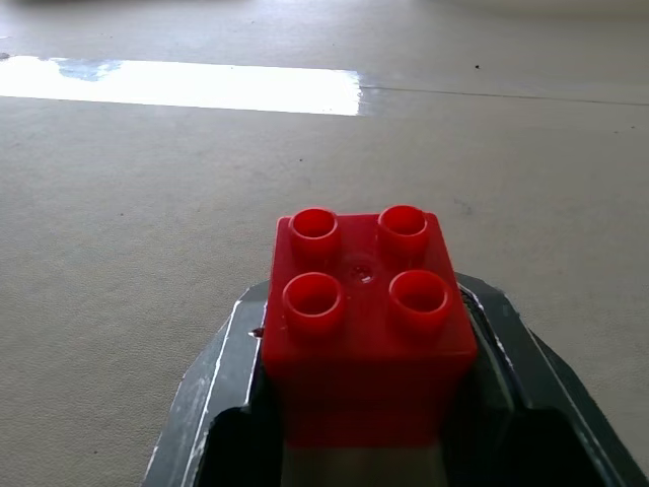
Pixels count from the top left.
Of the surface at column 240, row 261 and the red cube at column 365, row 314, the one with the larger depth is the surface at column 240, row 261.
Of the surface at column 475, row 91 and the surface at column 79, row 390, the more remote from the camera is the surface at column 475, row 91.
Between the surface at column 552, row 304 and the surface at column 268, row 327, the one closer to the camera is the surface at column 268, row 327.
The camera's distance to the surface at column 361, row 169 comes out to 6.1 inches.
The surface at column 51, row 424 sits 3.4 inches from the camera.
